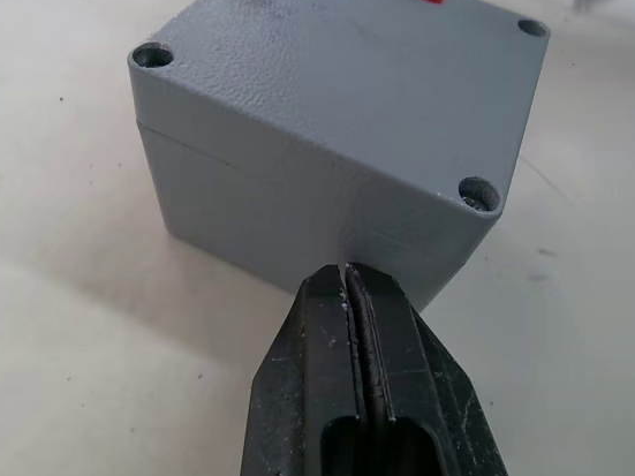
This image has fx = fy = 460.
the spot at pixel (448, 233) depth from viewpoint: 8.3 centimeters
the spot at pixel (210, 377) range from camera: 10.9 centimeters
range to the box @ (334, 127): 8.4 centimeters
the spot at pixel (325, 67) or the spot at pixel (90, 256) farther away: The spot at pixel (90, 256)
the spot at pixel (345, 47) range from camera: 9.5 centimeters
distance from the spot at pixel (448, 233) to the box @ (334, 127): 2.8 centimeters
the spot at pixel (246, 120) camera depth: 8.3 centimeters
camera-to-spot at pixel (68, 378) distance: 10.3 centimeters
